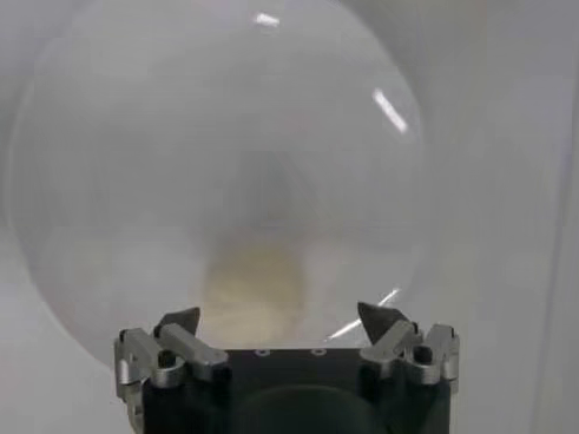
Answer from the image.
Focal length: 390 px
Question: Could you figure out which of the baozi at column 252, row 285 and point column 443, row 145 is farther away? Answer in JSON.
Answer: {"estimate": "point column 443, row 145"}

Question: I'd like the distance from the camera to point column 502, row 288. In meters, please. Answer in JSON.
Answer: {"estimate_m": 0.408}

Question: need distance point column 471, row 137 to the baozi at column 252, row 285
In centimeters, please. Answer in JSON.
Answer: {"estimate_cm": 25.0}

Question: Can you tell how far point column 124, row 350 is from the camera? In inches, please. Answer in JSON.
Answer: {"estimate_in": 6.6}

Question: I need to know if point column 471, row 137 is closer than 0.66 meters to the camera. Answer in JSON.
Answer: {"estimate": true}

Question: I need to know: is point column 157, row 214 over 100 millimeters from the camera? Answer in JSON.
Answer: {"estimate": true}

